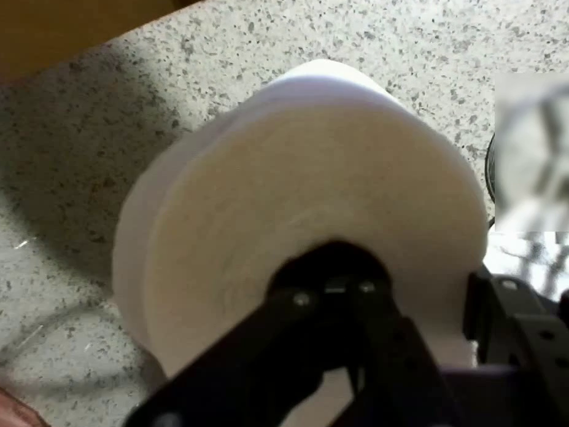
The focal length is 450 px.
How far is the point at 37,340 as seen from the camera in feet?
1.715

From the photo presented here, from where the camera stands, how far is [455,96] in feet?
1.259

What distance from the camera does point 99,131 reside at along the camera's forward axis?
435 millimetres

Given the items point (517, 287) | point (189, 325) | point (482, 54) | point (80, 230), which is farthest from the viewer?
point (80, 230)

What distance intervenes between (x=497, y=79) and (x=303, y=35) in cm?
17.1

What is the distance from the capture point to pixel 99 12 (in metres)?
0.400

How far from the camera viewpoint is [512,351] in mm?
97

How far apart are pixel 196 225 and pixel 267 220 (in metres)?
0.021

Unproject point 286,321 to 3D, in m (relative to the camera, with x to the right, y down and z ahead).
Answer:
(0.001, 0.026, 0.111)

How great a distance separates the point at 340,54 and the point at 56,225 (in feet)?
1.063

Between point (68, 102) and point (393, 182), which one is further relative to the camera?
point (68, 102)

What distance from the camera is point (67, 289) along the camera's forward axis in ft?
1.632

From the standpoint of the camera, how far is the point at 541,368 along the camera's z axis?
0.271ft

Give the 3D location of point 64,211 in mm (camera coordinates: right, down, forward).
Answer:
(-215, -2, 467)

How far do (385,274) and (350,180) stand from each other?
32 millimetres

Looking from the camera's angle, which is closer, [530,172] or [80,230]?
[530,172]

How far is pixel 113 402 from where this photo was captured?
1.775ft

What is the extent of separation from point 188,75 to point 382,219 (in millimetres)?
322

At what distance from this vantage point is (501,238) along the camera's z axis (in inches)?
16.04

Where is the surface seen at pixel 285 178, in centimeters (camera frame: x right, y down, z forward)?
(0.0, -1.0, 12.9)

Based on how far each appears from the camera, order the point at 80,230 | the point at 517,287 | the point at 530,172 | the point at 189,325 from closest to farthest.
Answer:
the point at 517,287 → the point at 189,325 → the point at 530,172 → the point at 80,230

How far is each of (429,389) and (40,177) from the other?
1.524 feet

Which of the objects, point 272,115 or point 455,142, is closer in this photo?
point 272,115
